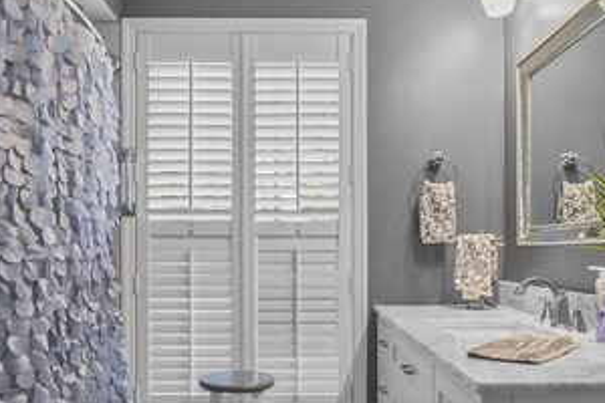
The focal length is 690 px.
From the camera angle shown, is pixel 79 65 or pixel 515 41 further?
pixel 515 41

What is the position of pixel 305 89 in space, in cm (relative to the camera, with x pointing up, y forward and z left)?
(49, 310, -1)

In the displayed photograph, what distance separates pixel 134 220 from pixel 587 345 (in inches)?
78.5

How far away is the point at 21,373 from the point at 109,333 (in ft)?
2.87

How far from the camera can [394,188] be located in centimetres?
311

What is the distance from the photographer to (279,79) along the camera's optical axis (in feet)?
10.2

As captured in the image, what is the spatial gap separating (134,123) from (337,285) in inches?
45.3

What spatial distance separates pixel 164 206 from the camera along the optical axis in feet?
10.1

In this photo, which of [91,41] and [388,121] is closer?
[91,41]

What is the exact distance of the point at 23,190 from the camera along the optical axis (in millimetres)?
1831

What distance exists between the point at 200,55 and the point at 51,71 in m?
1.13

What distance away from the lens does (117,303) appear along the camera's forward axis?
2.74m

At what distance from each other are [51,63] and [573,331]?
1794 millimetres

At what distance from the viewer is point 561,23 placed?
241 cm

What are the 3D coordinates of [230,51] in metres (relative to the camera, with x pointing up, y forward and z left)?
(0.66, 3.11, 0.32)

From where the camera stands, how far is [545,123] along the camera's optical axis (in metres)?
2.63

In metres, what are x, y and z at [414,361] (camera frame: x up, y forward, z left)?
(-0.49, 2.07, -0.34)

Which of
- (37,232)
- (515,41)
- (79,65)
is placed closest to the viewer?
(37,232)

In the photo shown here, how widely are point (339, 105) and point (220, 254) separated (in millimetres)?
849

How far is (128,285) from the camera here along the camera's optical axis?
3039 mm

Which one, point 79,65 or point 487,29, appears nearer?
point 79,65

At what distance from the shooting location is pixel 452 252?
3075 millimetres

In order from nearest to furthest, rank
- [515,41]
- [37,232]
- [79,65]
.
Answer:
[37,232], [79,65], [515,41]
